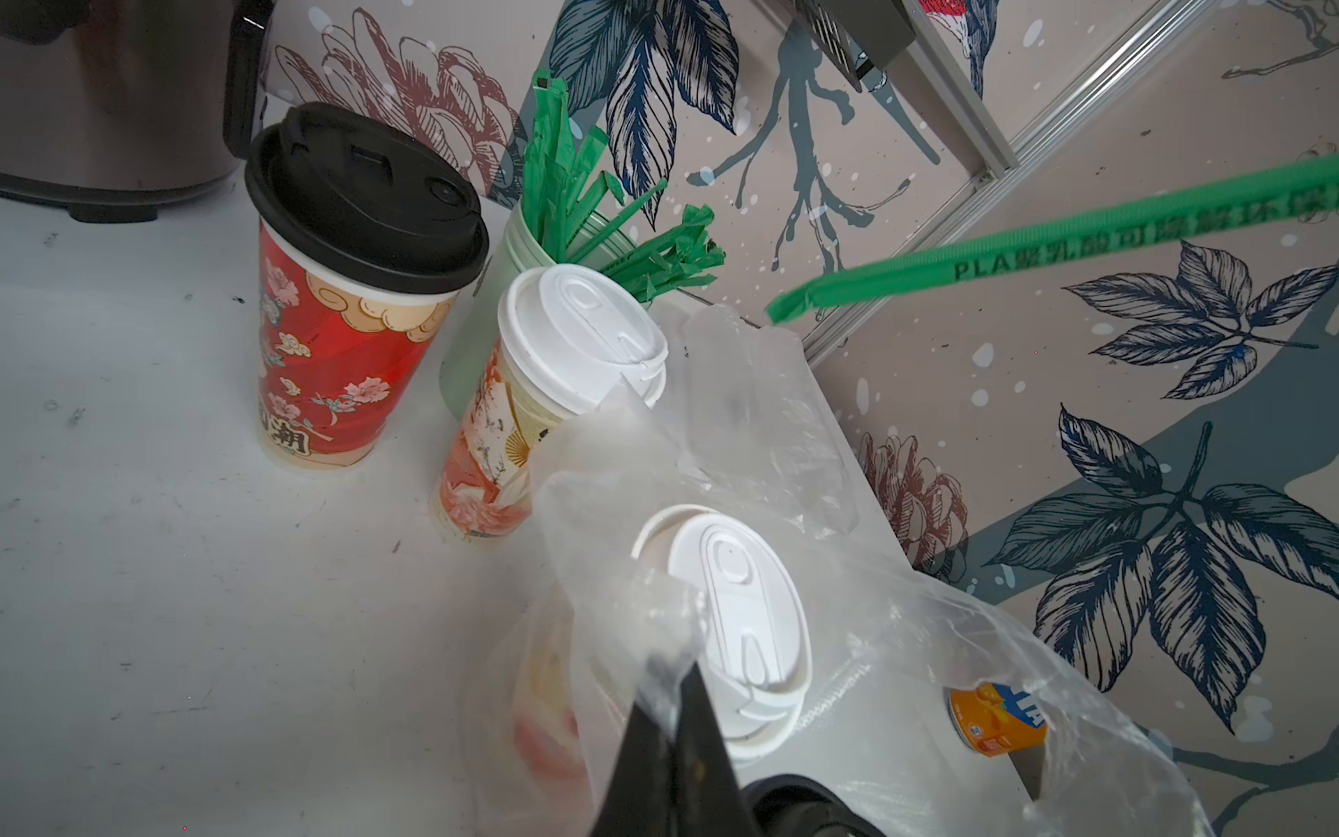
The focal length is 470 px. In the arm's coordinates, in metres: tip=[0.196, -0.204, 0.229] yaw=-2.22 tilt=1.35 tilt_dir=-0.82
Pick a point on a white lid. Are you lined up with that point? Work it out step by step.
White lid: pixel (583, 338)
Spot straight below the gripper: (375, 832)
Error right in the image ≈ -0.020 m (as if seen from straight overhead; perspective puts the point's pixel right of the landing spot)
Error up in the image ≈ 0.138 m
Image right, in the arm's axes = (cos(yaw), sin(yaw)) = (cos(-2.22), sin(-2.22)) = (-0.605, -0.797)
Image up, in the arm's axes = (-sin(yaw), cos(yaw)) = (0.797, -0.605)
Move = error right × image right + error up × image up = -0.020 × (-0.605, -0.797) + 0.138 × (0.797, -0.605) = (0.122, -0.068) m
New position = tip + move = (0.196, -0.204) + (0.122, -0.068) = (0.318, -0.272) m
Distance to move = √(0.122² + (-0.068)²) = 0.140 m
Lined up (within 0.02 m)? 0.140 ≥ 0.02, so no
